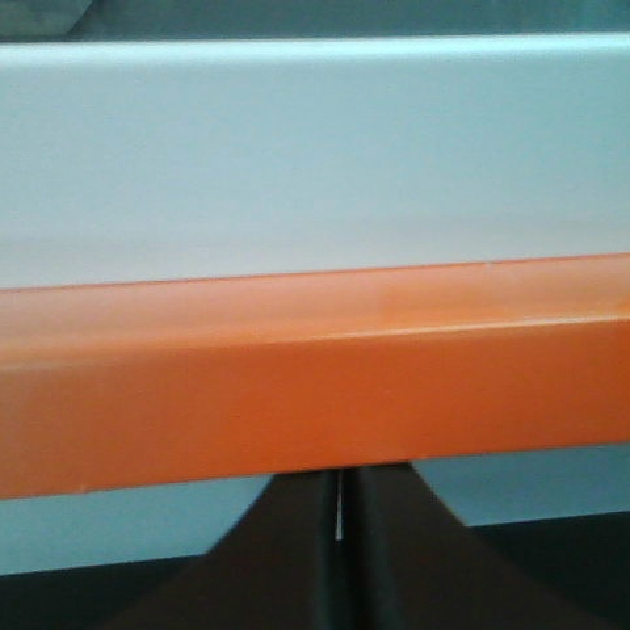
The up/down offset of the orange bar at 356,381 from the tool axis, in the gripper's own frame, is 2.8 centimeters up.
